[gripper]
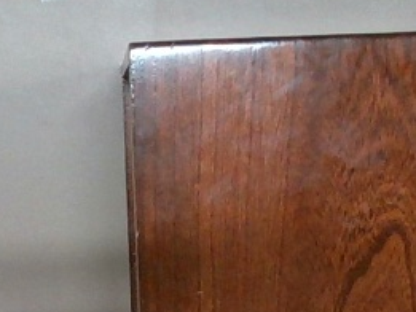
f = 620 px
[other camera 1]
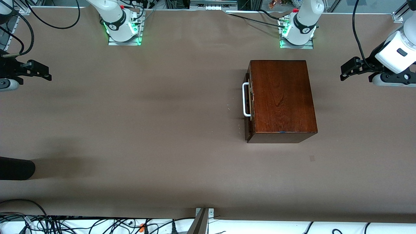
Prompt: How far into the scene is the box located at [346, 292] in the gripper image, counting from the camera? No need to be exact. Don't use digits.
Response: thirty-nine centimetres

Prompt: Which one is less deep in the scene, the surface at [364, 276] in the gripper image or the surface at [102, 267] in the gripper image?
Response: the surface at [364, 276] in the gripper image

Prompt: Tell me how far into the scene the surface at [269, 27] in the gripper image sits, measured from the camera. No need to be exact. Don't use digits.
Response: fifty-eight centimetres

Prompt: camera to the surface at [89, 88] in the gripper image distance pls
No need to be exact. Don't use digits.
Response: fifty-six centimetres

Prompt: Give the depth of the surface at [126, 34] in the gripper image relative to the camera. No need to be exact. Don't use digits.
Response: fifty-six centimetres

